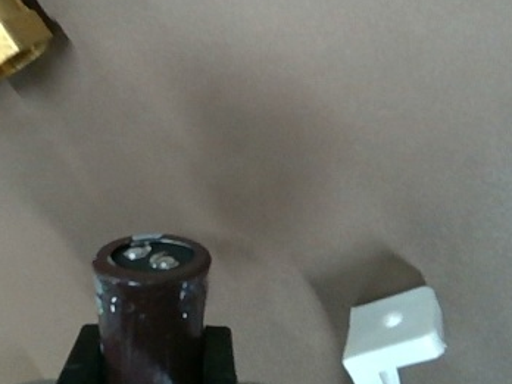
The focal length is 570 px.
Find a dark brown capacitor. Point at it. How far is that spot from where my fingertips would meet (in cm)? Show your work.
Where the fingertips would meet: at (154, 379), depth ≈ 16.4 cm
Dark brown capacitor: at (150, 278), depth ≈ 12.9 cm
Ahead = object depth - fingertip depth = 12.9 - 16.4 = -3.5 cm
Right of the fingertips ≈ 0.1 cm
Down from the fingertips ≈ -3.6 cm
Distance = √(ahead² + right² + down²) = √((-3.5)² + 0.1² + (-3.6)²) = 5.0 cm
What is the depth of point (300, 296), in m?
0.178
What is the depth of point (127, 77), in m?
0.171
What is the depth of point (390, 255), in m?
0.166
